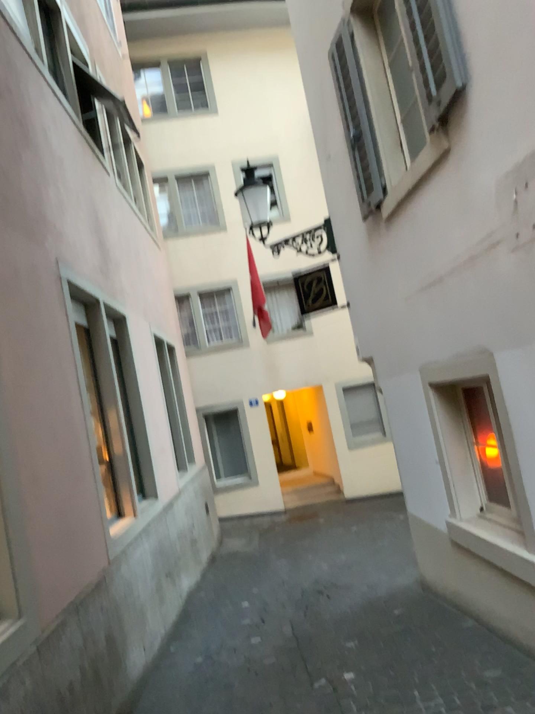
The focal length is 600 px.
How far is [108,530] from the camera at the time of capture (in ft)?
15.4

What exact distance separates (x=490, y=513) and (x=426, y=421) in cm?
85

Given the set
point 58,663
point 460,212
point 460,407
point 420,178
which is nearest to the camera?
point 58,663

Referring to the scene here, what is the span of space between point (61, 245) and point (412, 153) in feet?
9.14

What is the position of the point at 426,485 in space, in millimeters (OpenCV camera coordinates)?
(1322, 1122, 4922)

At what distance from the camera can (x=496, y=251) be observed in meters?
3.12

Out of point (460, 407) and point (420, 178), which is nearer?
point (420, 178)

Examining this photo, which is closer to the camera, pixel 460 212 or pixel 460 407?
pixel 460 212

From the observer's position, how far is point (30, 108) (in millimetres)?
4617

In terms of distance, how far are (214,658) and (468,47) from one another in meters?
4.37

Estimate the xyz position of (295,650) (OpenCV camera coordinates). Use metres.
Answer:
(0.21, 2.20, 4.38)

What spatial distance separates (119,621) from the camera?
4.25 meters

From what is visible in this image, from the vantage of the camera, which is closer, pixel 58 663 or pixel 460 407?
pixel 58 663

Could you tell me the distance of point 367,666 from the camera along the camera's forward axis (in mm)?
3857

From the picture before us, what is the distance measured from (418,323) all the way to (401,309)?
38cm

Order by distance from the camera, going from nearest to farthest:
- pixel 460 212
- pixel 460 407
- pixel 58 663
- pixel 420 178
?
1. pixel 58 663
2. pixel 460 212
3. pixel 420 178
4. pixel 460 407

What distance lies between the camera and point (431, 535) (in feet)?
16.0

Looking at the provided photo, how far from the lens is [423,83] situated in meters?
3.52

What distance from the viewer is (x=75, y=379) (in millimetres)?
4484

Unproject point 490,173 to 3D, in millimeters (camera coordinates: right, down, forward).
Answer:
(1134, -891, 3016)

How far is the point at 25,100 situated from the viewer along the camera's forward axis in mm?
4480

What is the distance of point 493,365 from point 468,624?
1.95 m

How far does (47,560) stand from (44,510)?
275 millimetres
